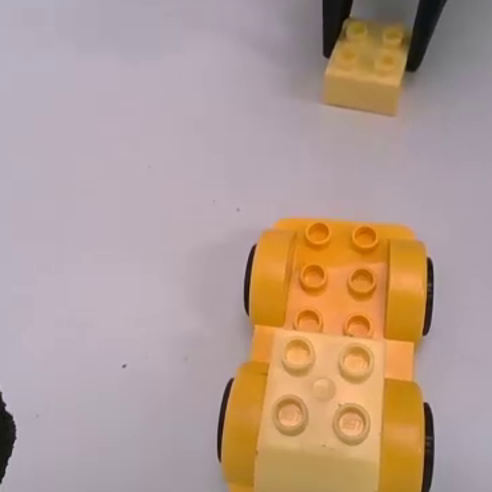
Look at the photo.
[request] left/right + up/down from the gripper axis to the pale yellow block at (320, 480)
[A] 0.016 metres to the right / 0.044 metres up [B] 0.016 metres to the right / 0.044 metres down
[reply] B
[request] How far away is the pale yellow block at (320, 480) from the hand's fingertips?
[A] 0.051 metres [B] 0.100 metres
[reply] A
